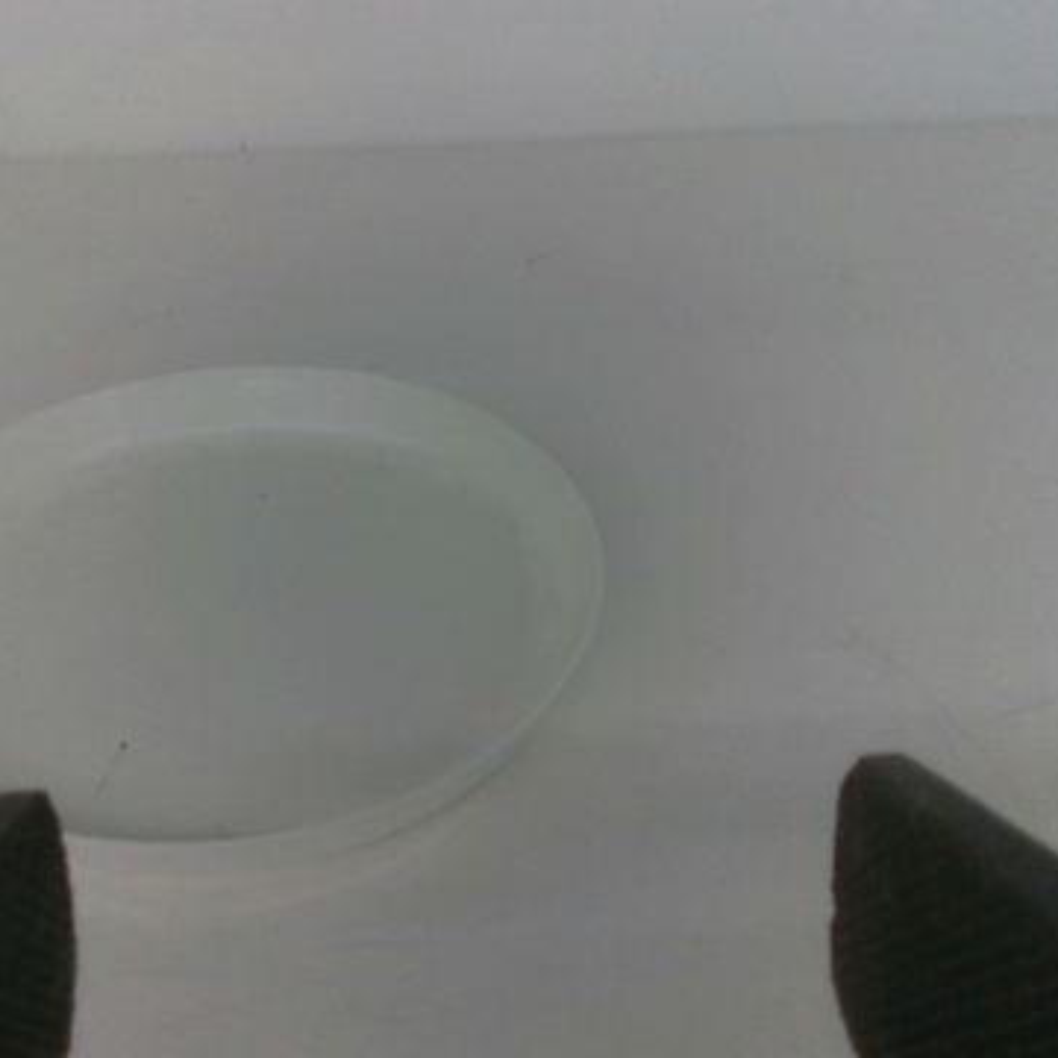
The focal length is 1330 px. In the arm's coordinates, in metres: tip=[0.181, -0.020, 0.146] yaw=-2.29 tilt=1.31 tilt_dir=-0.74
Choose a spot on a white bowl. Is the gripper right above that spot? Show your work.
White bowl: at (230, 601)
Spot straight below the gripper: below the image
Offset right in the image ≈ -0.047 m
Offset up in the image ≈ 0.194 m
Image right, in the arm's axes = (cos(yaw), sin(yaw)) = (cos(-2.29), sin(-2.29)) = (-0.659, -0.752)
Image up, in the arm's axes = (-sin(yaw), cos(yaw)) = (0.752, -0.659)
Move = offset right · image right + offset up · image up = -0.047 · (-0.659, -0.752) + 0.194 · (0.752, -0.659) = (0.177, -0.093) m
Goal = tip + move = (0.181, -0.020) + (0.177, -0.093) = (0.358, -0.113) m
Length of the move = √(0.177² + (-0.093)²) = 0.200 m
Lined up (within 0.02 m)? 0.200 ≥ 0.02, so no
